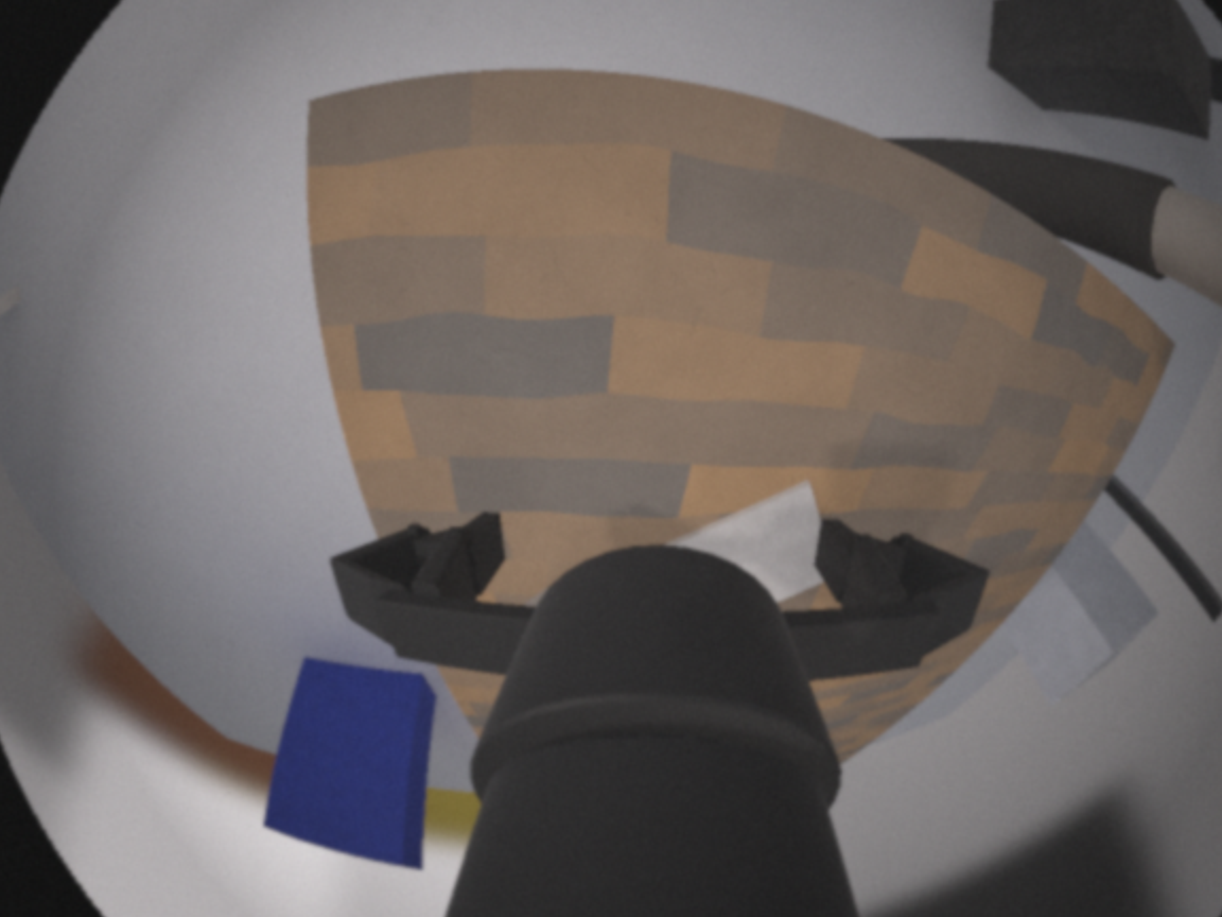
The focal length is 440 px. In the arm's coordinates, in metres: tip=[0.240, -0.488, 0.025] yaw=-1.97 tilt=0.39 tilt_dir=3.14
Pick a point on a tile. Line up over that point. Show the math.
Tile: pixel (769, 540)
Where the gripper would land: (635, 415)
Offset right in the image ≈ 0.083 m
Offset up in the image ≈ -0.093 m
Image right, in the arm's axes = (cos(yaw), sin(yaw)) = (cos(-1.97), sin(-1.97)) = (-0.389, -0.921)
Image up, in the arm's axes = (-sin(yaw), cos(yaw)) = (0.921, -0.389)
Move = offset right · image right + offset up · image up = 0.083 · (-0.389, -0.921) + (-0.093) · (0.921, -0.389) = (-0.118, -0.040) m
Target = tip + move = (0.240, -0.488) + (-0.118, -0.040) = (0.122, -0.528) m
Distance to move = √((-0.118)² + (-0.040)²) = 0.125 m
Lined up to begin with (within 0.02 m)? 0.125 ≥ 0.02, so no
